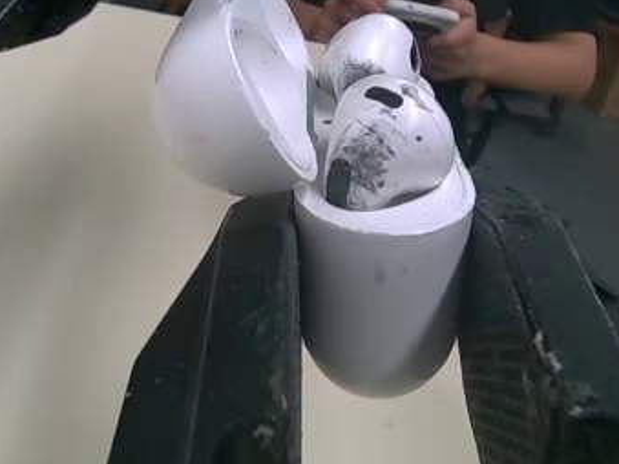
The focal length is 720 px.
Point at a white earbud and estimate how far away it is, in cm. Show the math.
Position in the image: (391, 137)
Edge pixels: (329, 142), (453, 142)
Size in the image = 453 - 329 = 124 px
Physical size ~ 1.4 cm
Depth = focal length * physical size / size in the image = 720 * 1.4 / 124 = 8.1 cm
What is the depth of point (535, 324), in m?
0.06
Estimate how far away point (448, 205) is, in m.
0.08
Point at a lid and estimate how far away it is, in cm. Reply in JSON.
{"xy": [232, 68], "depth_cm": 7.8}
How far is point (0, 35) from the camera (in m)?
0.11
